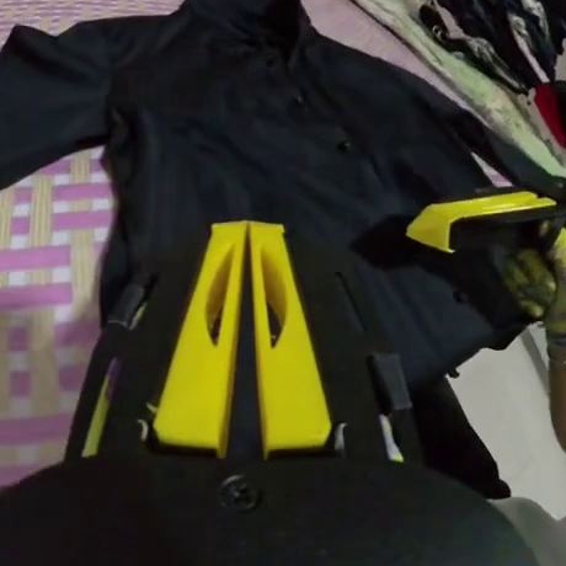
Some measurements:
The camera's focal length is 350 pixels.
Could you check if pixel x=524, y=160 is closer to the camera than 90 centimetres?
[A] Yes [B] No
A
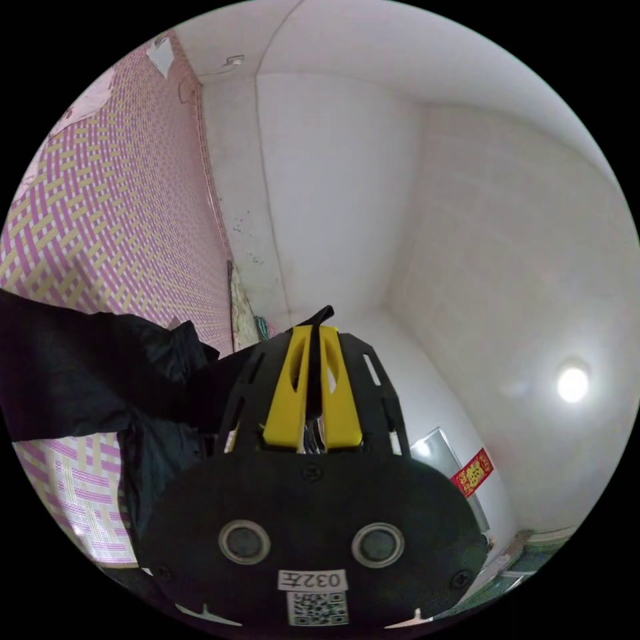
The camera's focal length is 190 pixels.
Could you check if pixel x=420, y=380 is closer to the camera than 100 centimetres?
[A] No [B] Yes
A
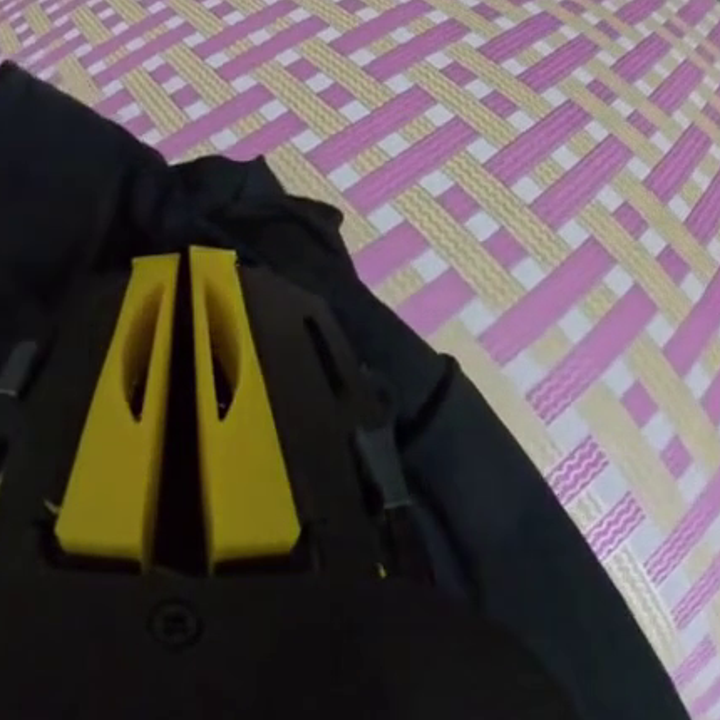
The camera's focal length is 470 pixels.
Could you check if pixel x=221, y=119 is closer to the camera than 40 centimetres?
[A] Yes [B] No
A
